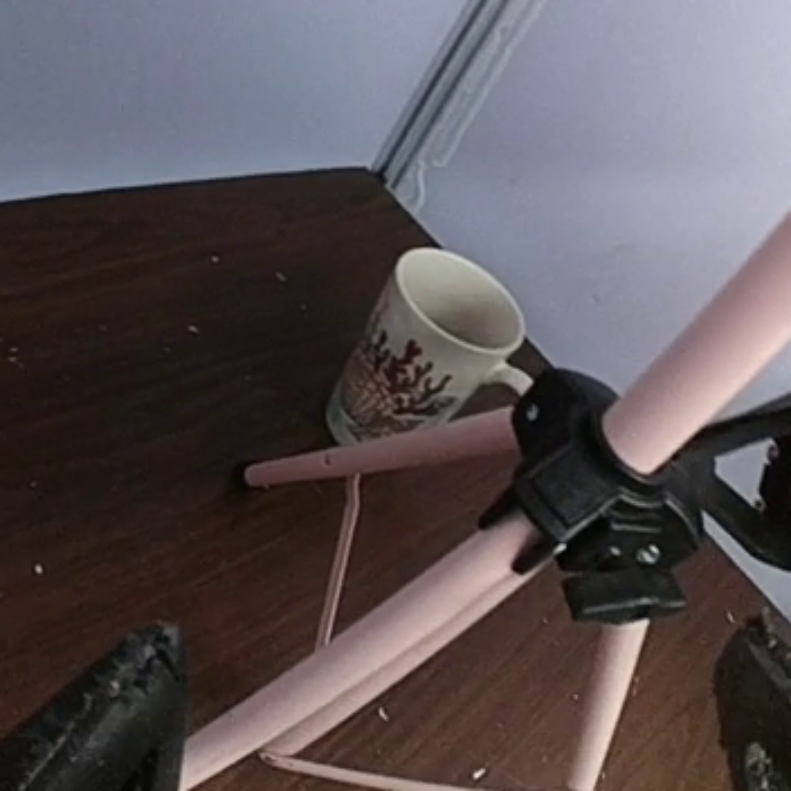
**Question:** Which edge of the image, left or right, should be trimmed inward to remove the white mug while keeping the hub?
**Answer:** Left

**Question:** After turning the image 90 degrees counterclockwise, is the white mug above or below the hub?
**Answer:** Below

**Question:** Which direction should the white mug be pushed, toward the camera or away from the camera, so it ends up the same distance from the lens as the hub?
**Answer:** Toward the camera

